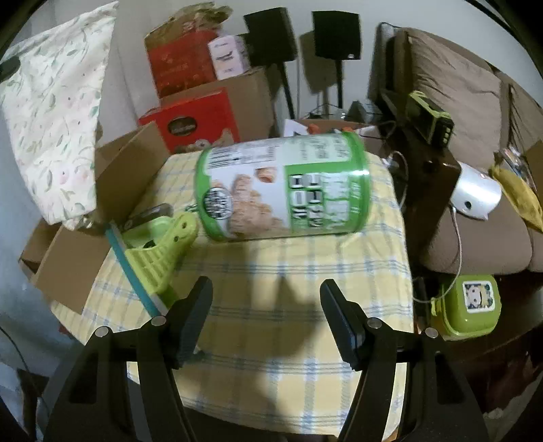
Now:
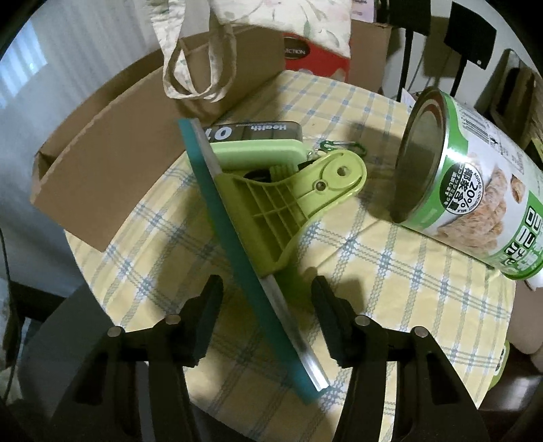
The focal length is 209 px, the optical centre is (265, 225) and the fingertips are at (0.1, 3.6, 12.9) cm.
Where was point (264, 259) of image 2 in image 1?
[149, 286]
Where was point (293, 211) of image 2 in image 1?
[164, 259]
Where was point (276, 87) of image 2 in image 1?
[162, 176]
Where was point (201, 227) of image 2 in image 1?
[126, 282]
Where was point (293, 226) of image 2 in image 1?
[165, 266]
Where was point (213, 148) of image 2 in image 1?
[124, 236]
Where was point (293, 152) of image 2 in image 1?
[163, 224]
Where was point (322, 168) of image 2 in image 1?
[175, 228]
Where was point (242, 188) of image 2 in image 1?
[136, 255]
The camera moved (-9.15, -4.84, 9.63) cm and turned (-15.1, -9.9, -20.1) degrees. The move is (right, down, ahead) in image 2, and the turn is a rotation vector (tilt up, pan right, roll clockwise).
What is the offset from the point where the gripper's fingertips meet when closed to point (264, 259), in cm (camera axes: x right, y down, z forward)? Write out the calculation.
Same point in image 1: (149, 286)
Lens distortion: too large to triangulate
Estimated depth ≈ 11.7 cm
Right of the camera = (x - centre x) * depth / focal length = (264 - 265) * 11.7 / 209 = -0.1 cm
Down from the camera = (y - centre y) * depth / focal length = (259 - 225) * 11.7 / 209 = 1.9 cm
Offset = (right, down, depth) - fingertips = (-0.1, 1.9, 11.7) - (0.1, 3.6, 12.9) = (-0.2, -1.7, -1.2) cm
Between the fingers? no
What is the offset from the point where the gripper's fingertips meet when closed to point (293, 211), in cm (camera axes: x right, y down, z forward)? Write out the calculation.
Same point in image 1: (164, 259)
Lens distortion: too large to triangulate
Estimated depth ≈ 14.1 cm
Right of the camera = (x - centre x) * depth / focal length = (293 - 265) * 14.1 / 209 = 1.9 cm
Down from the camera = (y - centre y) * depth / focal length = (211 - 225) * 14.1 / 209 = -0.9 cm
Offset = (right, down, depth) - fingertips = (1.9, -0.9, 14.1) - (0.1, 3.6, 12.9) = (1.8, -4.5, 1.2) cm
Between the fingers? no
